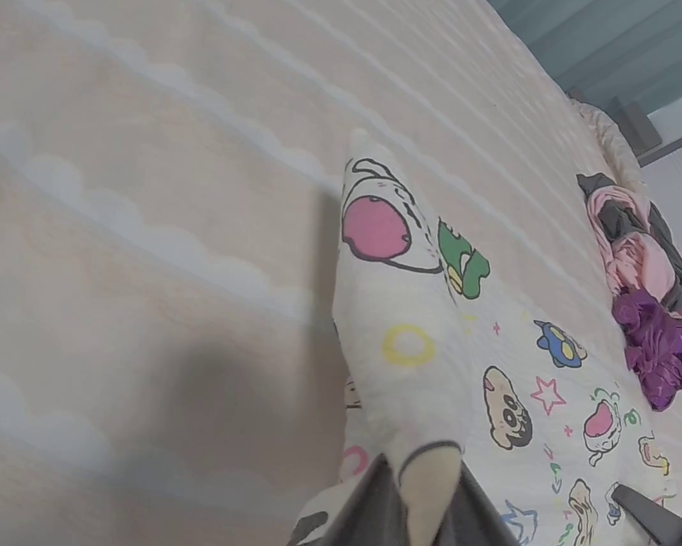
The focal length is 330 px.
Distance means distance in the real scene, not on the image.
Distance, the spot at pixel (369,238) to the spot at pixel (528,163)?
approx 15.2 inches
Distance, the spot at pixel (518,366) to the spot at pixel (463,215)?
approx 4.8 inches
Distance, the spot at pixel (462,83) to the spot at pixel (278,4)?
approx 9.5 inches
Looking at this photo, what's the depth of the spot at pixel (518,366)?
The camera is 6.7 inches from the spot at pixel (518,366).
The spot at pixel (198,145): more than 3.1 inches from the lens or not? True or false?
True.
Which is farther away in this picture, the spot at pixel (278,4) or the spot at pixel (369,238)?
Farther: the spot at pixel (278,4)
